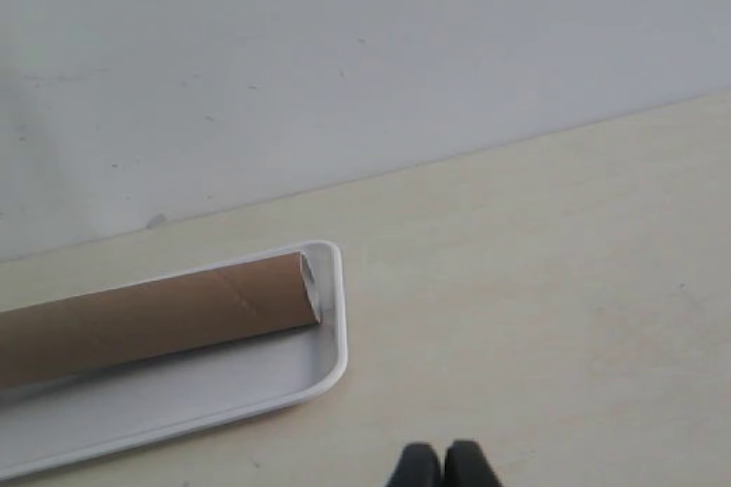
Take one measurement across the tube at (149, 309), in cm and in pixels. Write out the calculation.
True span ~ 5.2 cm
Opposite edges: (144, 282), (160, 357)
Span in pixels = sqrt((160 - 144)**2 + (357 - 282)**2) = 77 px
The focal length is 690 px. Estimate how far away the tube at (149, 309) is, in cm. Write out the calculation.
Depth = focal length * true span / span in pixels = 690 * 5.2 / 77 = 46.6 cm
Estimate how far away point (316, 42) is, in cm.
61.3
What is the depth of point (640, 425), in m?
0.363
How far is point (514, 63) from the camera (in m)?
0.655
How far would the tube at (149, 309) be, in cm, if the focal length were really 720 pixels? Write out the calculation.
Depth = focal length * true span / span in pixels = 720 * 5.2 / 77 = 48.6 cm
